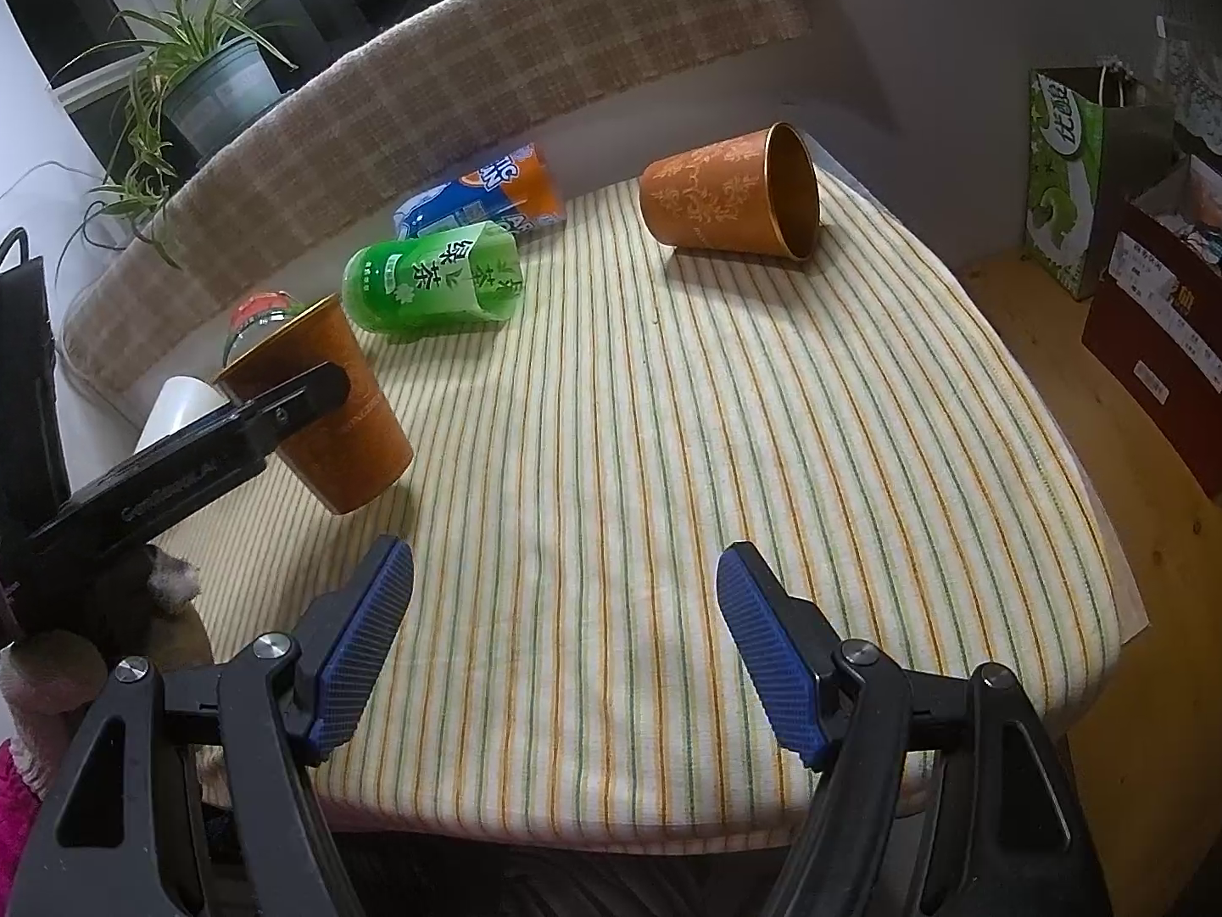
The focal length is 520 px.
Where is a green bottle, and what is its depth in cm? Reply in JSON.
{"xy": [463, 275], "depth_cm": 29.7}
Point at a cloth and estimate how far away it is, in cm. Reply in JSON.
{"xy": [661, 405], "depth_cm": 23.3}
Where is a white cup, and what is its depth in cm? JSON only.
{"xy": [185, 398], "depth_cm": 37.9}
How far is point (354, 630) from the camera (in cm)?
8.0
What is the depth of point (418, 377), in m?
0.332
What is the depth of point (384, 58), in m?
0.334
